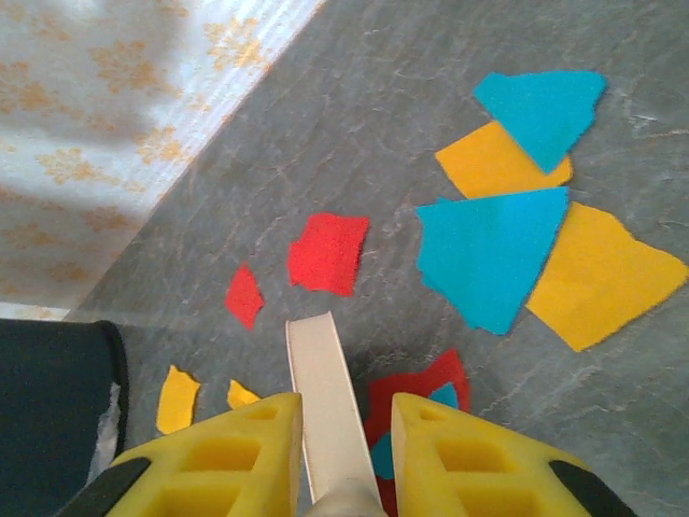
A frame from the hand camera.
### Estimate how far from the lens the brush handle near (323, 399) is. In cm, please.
roughly 15.9 cm

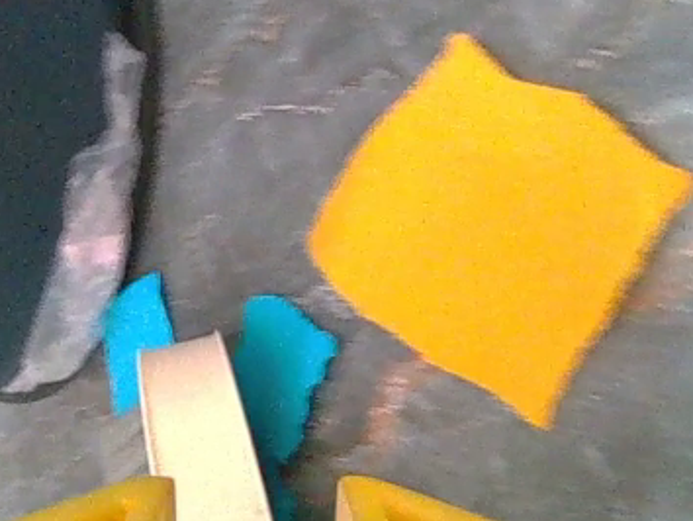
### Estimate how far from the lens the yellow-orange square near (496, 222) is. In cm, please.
roughly 14.9 cm

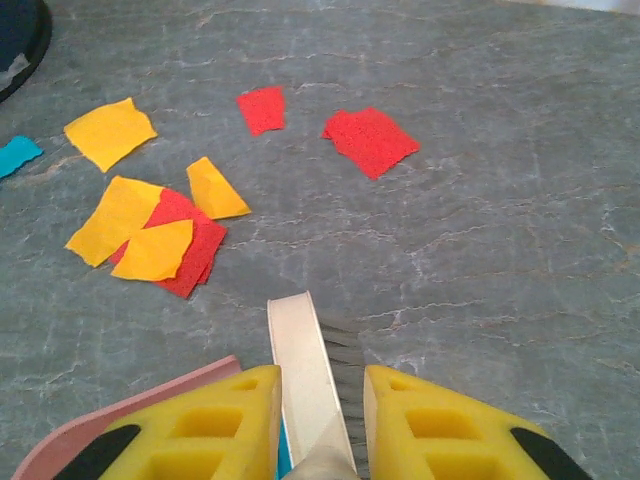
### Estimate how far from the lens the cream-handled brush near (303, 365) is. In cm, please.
roughly 16.1 cm

